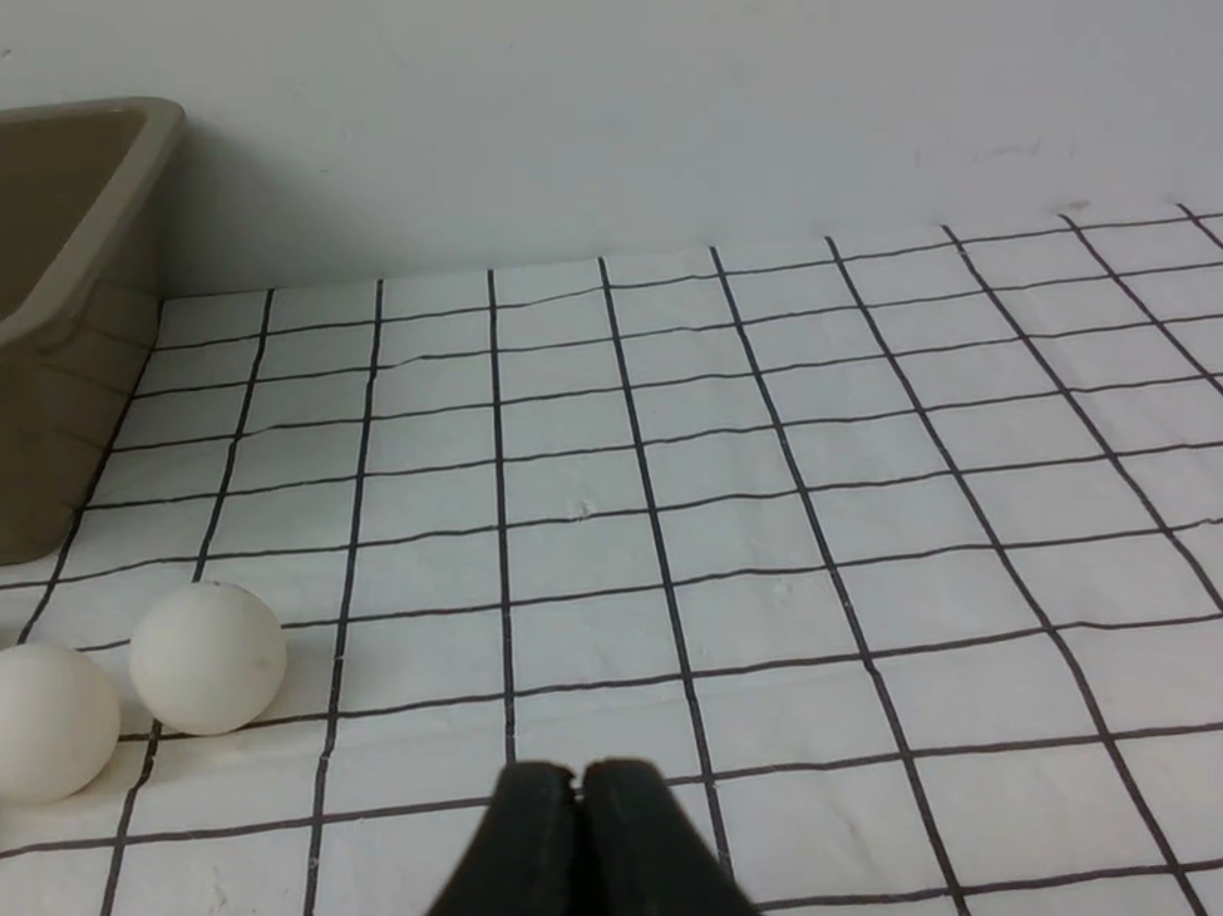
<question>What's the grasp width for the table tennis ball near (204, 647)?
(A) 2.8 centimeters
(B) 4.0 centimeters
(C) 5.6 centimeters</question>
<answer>(B)</answer>
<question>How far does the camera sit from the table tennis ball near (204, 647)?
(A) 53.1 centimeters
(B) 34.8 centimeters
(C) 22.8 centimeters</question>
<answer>(B)</answer>
